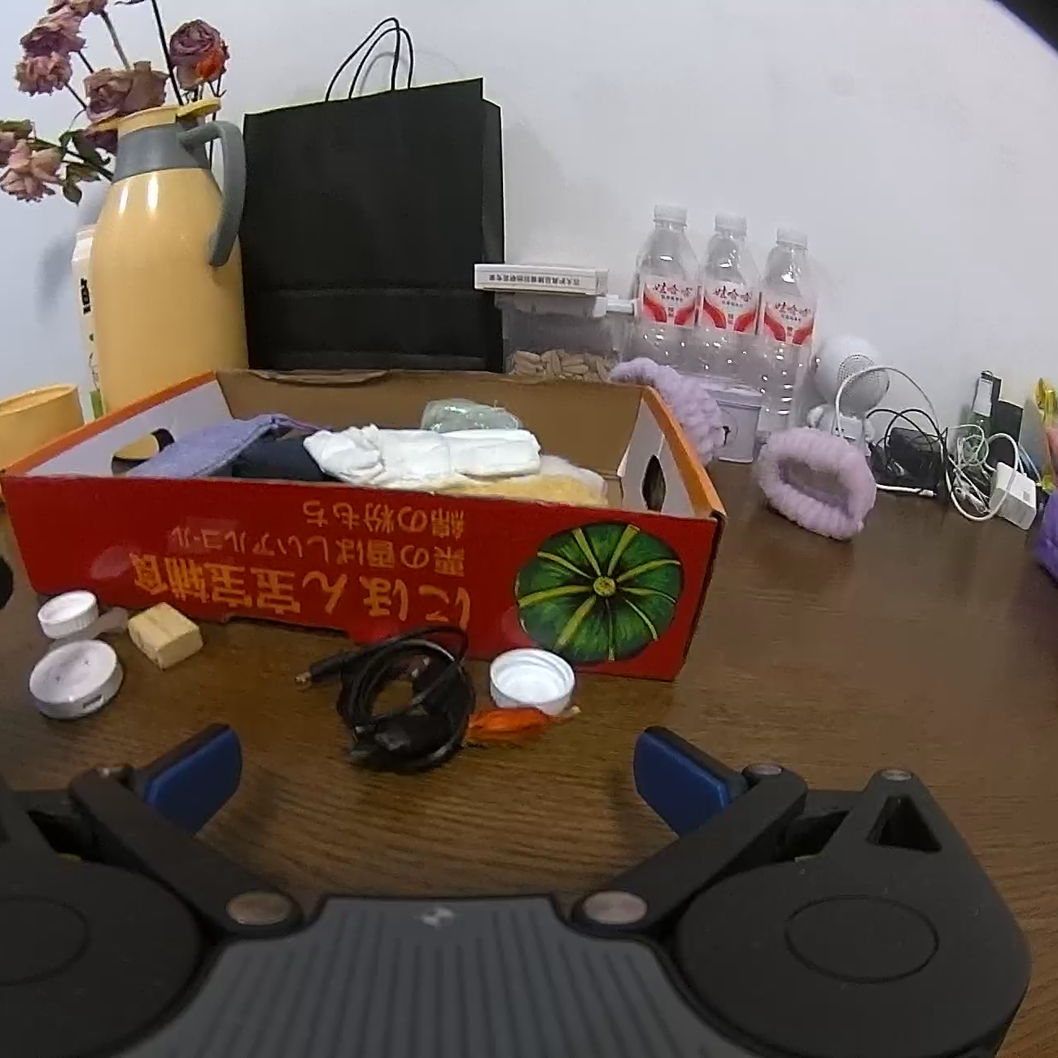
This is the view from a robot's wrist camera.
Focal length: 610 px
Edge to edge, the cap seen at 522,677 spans 1.2 inches.
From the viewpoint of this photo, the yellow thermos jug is 15.1 inches away.
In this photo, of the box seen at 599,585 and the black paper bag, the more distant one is the black paper bag.
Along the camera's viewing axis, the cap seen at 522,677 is 8.3 inches out.
